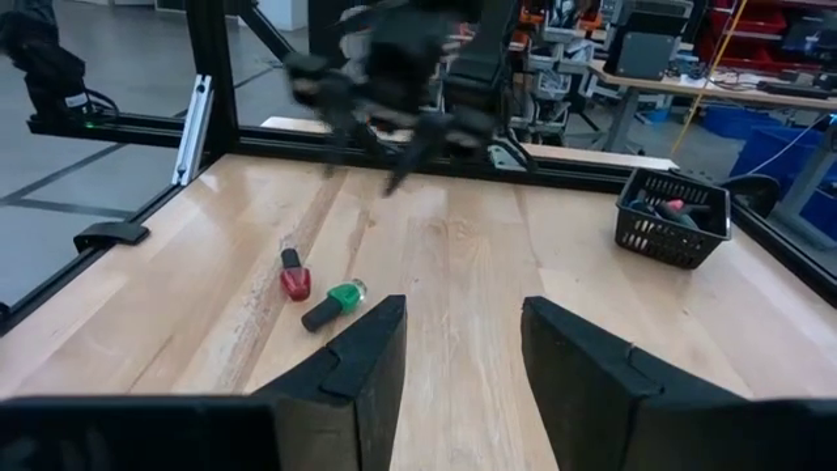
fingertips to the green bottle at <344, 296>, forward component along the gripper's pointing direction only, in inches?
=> 8.5 in or so.
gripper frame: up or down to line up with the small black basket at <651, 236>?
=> Move the gripper down.
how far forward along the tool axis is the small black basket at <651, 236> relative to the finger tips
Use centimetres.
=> Roughly 33.4 cm ahead of the tips.
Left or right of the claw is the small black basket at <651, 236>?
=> The answer is right.
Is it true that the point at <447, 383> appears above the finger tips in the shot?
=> No.
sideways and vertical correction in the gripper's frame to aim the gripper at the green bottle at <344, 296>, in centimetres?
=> You'd move 7.6 cm to the left and 11.3 cm down.
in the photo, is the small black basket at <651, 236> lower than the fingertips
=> No.
